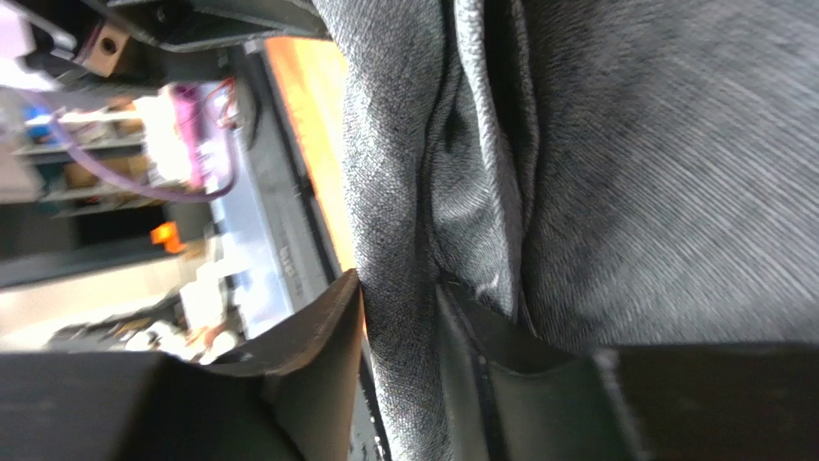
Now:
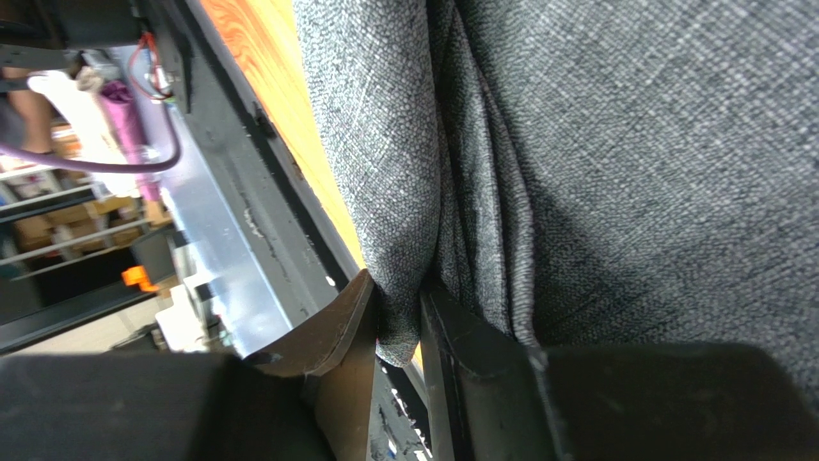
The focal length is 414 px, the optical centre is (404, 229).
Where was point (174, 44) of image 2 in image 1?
[251, 97]
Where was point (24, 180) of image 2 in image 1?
[85, 127]
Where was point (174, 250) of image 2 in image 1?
[210, 236]
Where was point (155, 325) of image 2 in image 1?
[177, 299]
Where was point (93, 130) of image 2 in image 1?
[161, 115]
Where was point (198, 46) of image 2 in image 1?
[268, 105]
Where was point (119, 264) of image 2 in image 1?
[154, 219]
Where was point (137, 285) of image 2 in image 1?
[162, 245]
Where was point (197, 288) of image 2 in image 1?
[224, 277]
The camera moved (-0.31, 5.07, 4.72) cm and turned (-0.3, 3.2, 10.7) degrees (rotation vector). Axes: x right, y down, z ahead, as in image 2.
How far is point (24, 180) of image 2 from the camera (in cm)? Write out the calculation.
Match in image 1: (85, 127)
Lens distortion: small
Without the rotation = (85, 127) rotated by (0.3, -3.2, -10.7) degrees = (32, 186)
Shift in x = 32 - 24 = 8 px, too small to triangulate
Depth ~ 404.4 cm
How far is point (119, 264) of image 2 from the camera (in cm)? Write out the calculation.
Match in image 1: (154, 219)
Lens distortion: small
Without the rotation = (154, 219) rotated by (0.3, -3.2, -10.7) degrees = (124, 267)
Shift in x = 124 - 119 = 5 px, too small to triangulate
Depth ~ 449.1 cm
